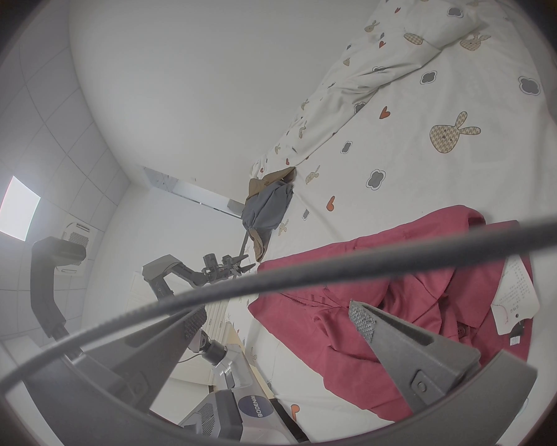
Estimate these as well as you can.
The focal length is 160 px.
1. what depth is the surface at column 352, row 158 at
39 centimetres
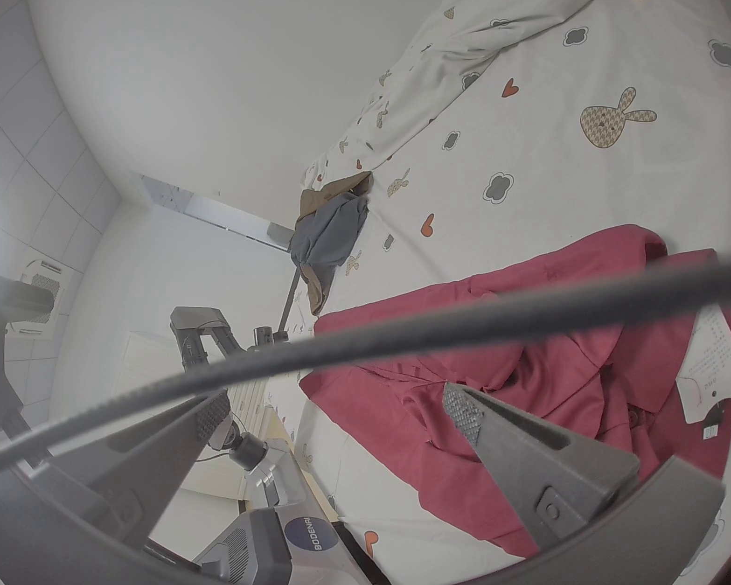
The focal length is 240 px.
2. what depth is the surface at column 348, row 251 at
72 centimetres
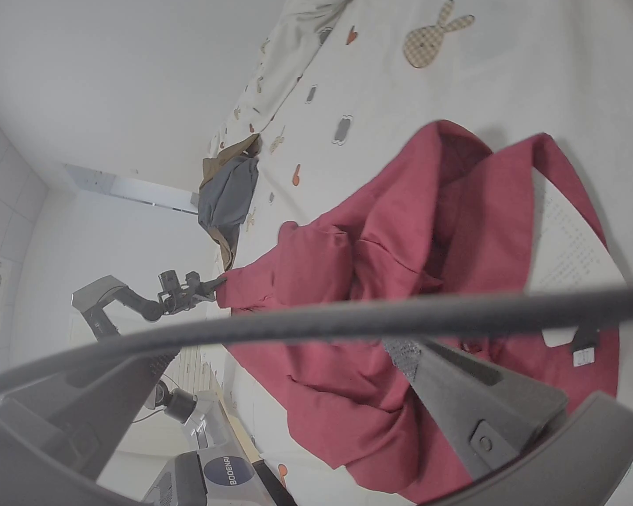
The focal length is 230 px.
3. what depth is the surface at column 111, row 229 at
232 centimetres
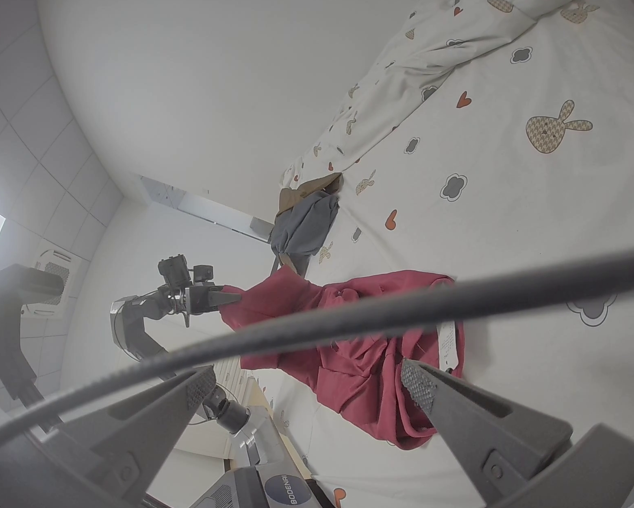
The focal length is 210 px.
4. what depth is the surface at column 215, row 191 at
210 centimetres
